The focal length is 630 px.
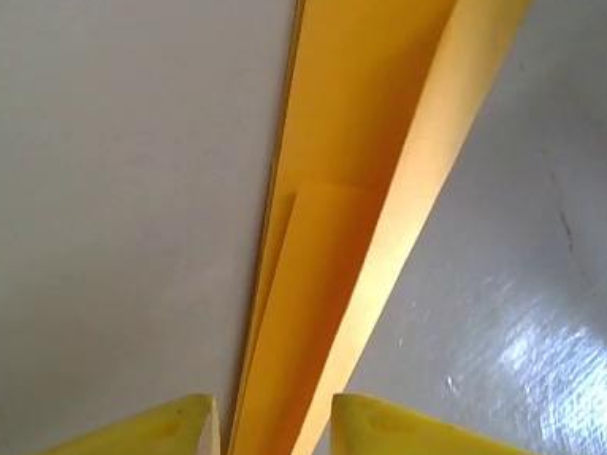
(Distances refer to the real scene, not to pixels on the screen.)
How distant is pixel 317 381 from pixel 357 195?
0.039 m

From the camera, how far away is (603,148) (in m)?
0.192

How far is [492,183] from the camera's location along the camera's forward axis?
0.162m

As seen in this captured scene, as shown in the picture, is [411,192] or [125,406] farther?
[411,192]

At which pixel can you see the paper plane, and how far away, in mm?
(390,100), 133 mm

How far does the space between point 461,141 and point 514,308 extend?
5.5cm

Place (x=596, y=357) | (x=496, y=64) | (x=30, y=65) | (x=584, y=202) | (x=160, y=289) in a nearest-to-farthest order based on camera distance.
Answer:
(x=30, y=65) → (x=160, y=289) → (x=496, y=64) → (x=584, y=202) → (x=596, y=357)

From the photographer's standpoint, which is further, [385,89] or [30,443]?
[385,89]

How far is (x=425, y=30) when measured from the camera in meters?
0.135

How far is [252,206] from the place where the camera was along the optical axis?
120mm

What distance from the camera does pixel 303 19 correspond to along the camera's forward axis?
118 mm

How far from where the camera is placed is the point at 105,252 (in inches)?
4.09

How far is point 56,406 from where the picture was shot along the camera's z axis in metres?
0.104

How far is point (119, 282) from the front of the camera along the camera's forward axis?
0.106m

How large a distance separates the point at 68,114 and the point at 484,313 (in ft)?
0.396

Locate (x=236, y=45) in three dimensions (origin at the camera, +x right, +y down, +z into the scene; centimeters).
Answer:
(-1.2, -3.3, 11.1)

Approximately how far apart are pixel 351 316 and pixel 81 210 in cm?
6.2

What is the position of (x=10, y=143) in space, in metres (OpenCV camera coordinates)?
(-0.045, -0.013, 0.091)
